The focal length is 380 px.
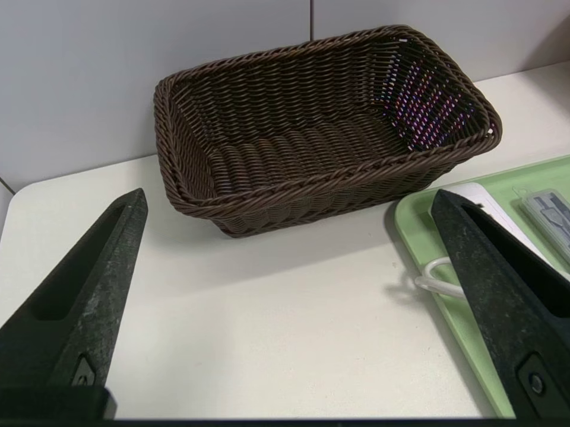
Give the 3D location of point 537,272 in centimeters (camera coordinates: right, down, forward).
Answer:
(5.5, 1.3, 8.8)

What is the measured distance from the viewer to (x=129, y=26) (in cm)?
35.8

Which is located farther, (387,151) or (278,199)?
(387,151)

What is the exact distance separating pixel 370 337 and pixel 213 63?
12.45 inches

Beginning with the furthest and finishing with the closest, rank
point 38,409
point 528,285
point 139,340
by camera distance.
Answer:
point 139,340
point 528,285
point 38,409

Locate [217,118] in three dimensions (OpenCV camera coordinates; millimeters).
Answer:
(-81, -112, 446)

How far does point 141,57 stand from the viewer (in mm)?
384

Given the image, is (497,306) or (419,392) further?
(419,392)

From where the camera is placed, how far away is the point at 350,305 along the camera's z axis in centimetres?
35.1

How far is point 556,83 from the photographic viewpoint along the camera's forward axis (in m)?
0.521

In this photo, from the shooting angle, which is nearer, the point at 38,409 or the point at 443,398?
the point at 38,409

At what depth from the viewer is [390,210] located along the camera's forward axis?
41.1 cm

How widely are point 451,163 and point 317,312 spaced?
17.4 cm

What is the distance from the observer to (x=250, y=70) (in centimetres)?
41.5

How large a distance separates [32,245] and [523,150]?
566 mm

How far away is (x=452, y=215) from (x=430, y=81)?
13.43 inches

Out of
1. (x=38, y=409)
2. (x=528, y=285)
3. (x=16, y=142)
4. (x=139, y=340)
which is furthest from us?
(x=16, y=142)

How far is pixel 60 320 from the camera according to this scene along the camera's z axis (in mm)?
69

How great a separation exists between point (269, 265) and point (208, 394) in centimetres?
12.8

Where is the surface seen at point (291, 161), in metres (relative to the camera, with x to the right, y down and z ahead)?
(0.006, -0.061, 0.448)

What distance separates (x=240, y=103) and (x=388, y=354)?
0.999 ft

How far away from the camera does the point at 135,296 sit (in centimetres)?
36.6

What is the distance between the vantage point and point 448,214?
116 millimetres
